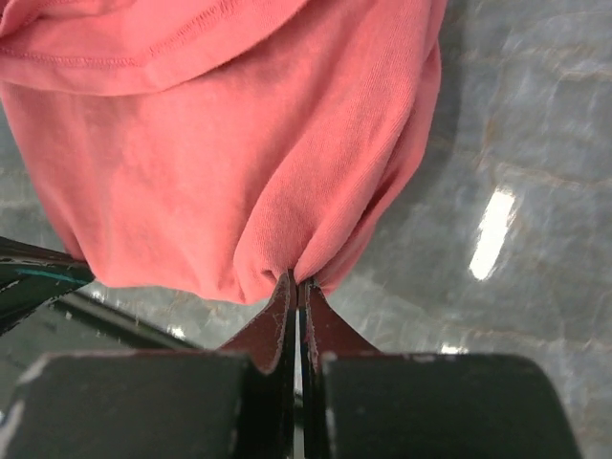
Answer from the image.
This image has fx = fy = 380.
* **the spot at 152,114 camera depth:** 0.170 meters.
* **the spot at 593,154 distance to camera:** 0.138 meters.
* **the spot at 149,247 depth value:** 0.187 meters.
* **depth to the spot at 263,241:** 0.145 meters.
